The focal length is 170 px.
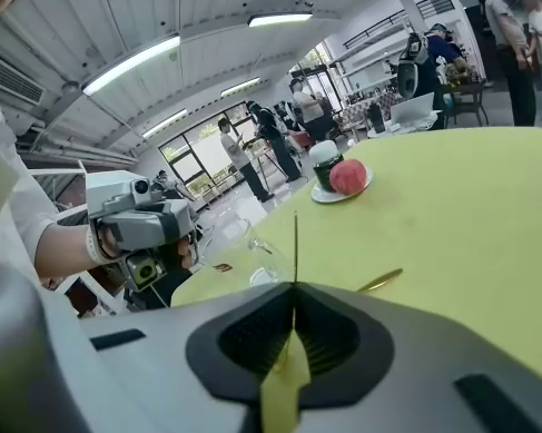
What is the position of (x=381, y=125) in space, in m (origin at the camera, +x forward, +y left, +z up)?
(0.829, -0.690, 0.574)

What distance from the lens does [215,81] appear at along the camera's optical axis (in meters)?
3.097

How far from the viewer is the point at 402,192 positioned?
0.232 m

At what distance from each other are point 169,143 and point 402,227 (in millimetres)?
5379

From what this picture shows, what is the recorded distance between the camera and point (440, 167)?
20.9 centimetres

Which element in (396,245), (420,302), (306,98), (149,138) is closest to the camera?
(420,302)

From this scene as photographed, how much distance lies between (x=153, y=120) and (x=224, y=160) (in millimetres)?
2083

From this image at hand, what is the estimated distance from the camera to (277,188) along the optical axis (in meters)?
3.164

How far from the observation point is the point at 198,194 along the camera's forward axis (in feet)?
15.106

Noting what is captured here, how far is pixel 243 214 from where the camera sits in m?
3.016

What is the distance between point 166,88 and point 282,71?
10.416 feet

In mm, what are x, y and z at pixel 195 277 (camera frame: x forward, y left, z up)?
(400, 189, -153)

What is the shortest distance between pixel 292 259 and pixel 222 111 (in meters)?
5.118

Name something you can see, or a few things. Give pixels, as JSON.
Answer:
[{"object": "cup", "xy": [259, 254]}]

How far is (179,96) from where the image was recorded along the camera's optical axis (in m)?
2.990

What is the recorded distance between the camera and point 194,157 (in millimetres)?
4364

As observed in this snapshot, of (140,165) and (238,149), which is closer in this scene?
(238,149)

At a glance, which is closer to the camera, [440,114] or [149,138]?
[440,114]
